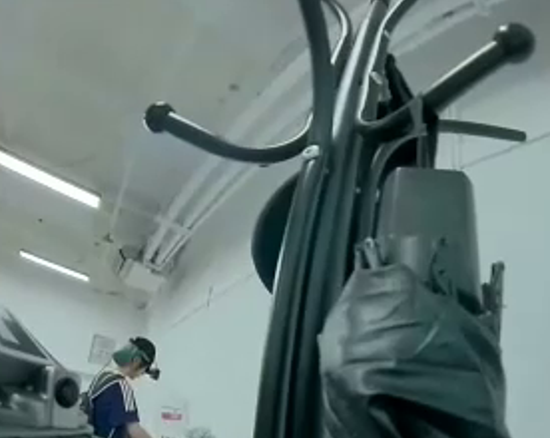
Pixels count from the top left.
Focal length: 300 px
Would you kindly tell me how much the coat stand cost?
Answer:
I'm sorry, but I can't tell the coat stand's price from this photo.
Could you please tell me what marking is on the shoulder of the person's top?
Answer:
There are light stripes on the shoulder.
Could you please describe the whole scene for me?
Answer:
This is a low-angle view of an indoor room with pale walls and long lights on the ceiling. A dark coat stand with curved arms fills much of the view, with dark items hanging from it. In the lower left background, a person in a cap and a blue top stands near some dark equipment.
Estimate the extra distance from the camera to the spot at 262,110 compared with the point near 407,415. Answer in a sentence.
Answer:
I'd say 1909 mm.
